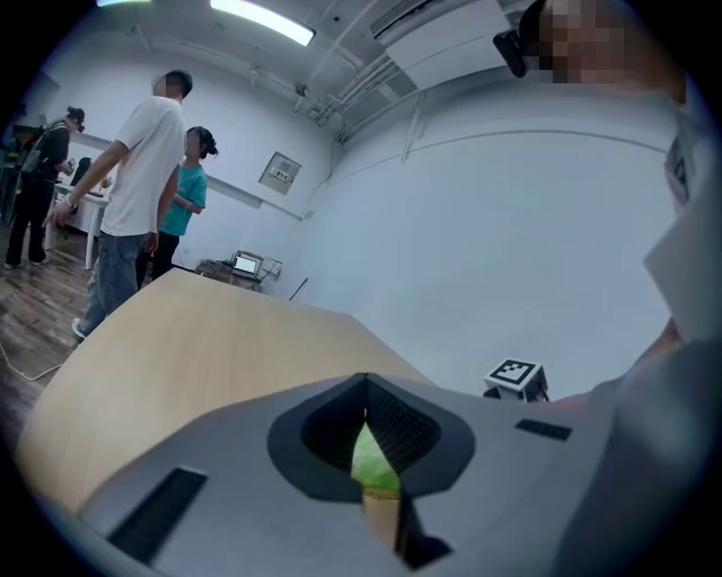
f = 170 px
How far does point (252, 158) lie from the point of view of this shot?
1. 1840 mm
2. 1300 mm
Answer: 1. 1840 mm
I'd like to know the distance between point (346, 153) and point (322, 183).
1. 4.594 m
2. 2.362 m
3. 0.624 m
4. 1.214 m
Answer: 3. 0.624 m
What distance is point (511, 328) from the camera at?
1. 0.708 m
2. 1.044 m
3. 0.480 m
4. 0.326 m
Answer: 3. 0.480 m
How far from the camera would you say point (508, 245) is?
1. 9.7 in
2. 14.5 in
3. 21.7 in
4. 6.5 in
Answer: 3. 21.7 in
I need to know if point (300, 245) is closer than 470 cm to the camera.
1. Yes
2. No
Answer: 1. Yes
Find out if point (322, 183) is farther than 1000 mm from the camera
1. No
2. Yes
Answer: 2. Yes
